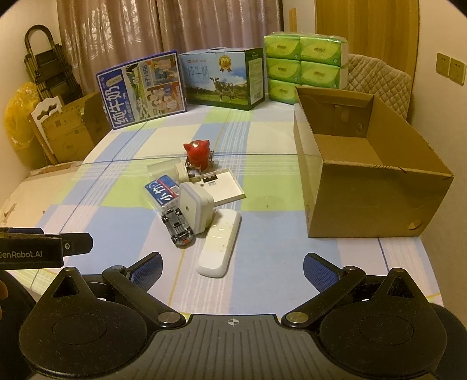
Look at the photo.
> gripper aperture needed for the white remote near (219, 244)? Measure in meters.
0.042 meters or so.
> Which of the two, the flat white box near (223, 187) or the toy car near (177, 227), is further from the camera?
The flat white box sits farther back.
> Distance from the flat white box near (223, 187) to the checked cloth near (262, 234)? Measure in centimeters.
approx 13.0 centimeters
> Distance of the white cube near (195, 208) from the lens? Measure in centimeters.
Around 30.2 centimeters.
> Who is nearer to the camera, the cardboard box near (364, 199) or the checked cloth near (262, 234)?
The cardboard box, it seems.
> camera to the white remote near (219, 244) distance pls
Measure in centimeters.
Close to 29.4 centimeters.
